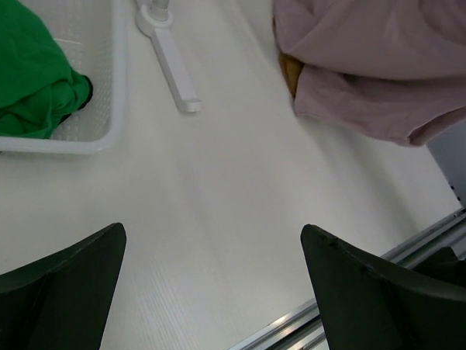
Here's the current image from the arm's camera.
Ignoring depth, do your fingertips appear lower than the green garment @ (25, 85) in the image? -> yes
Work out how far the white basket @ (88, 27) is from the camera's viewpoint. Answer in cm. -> 42.6
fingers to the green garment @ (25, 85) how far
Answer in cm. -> 27.4
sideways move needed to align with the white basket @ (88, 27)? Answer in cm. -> left by 18.7
